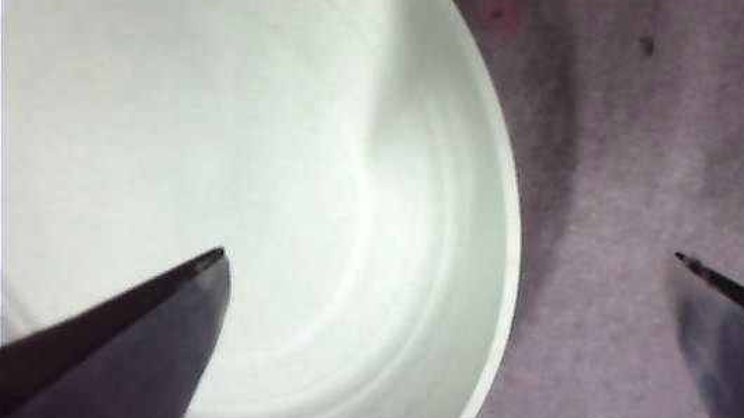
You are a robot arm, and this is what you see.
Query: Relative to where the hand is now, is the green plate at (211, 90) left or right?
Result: left
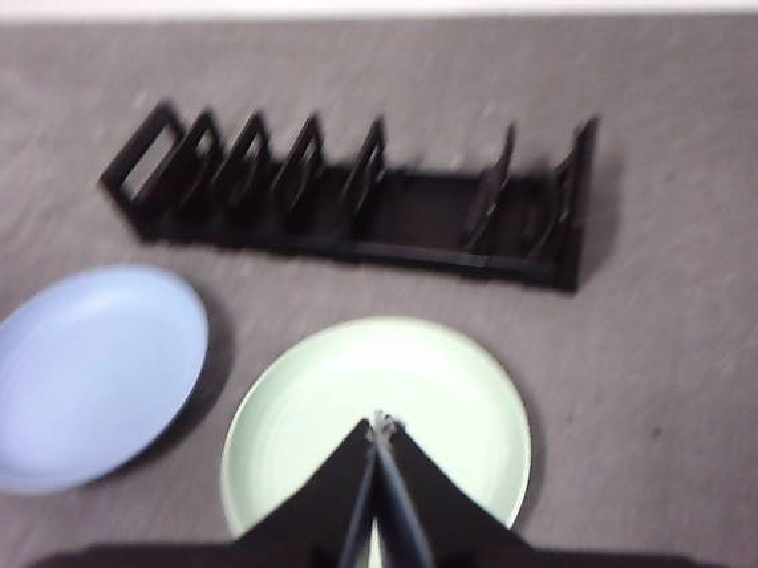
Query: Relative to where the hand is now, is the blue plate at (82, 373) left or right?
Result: left
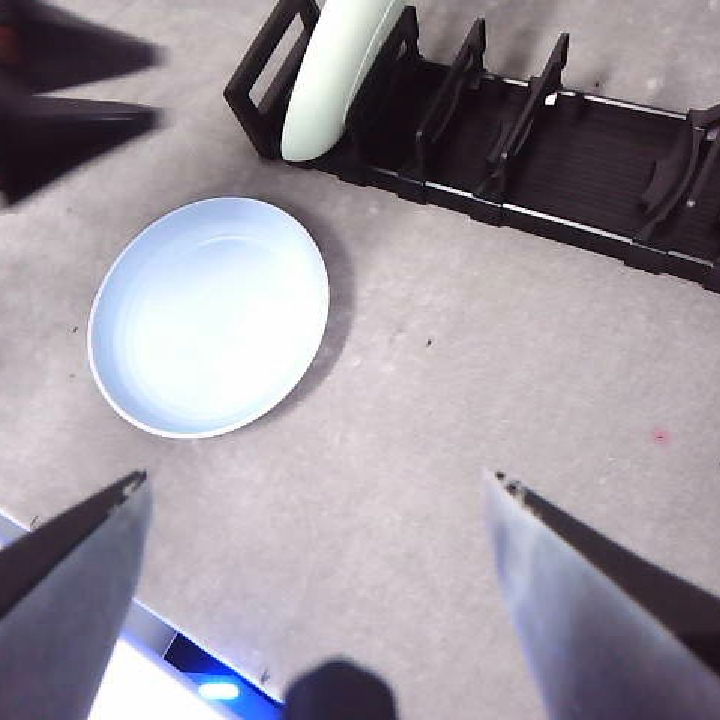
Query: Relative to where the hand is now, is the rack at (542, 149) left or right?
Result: right
